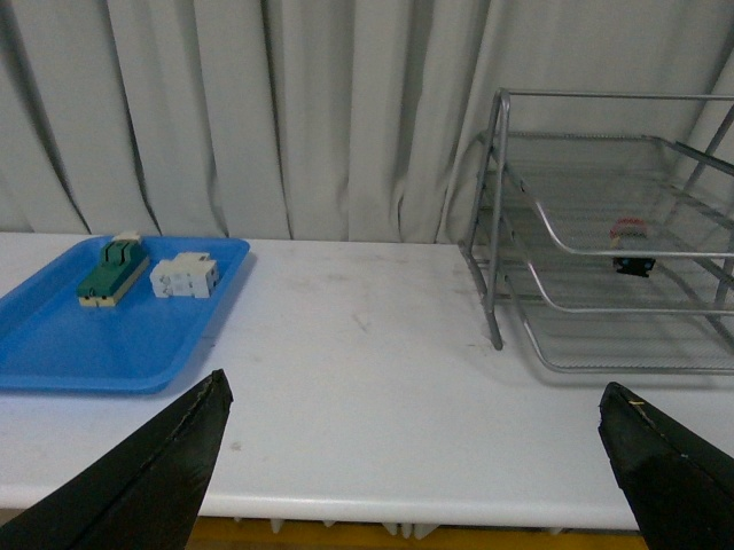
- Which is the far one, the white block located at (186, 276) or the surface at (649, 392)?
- The white block located at (186, 276).
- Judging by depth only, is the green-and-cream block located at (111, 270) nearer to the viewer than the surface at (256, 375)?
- No.
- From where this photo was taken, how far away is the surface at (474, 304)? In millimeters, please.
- 619 mm.
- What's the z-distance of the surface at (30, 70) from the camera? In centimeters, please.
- 63.4 cm.
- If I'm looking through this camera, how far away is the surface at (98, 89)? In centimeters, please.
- 63.7 cm.
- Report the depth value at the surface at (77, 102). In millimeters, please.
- 647 mm.
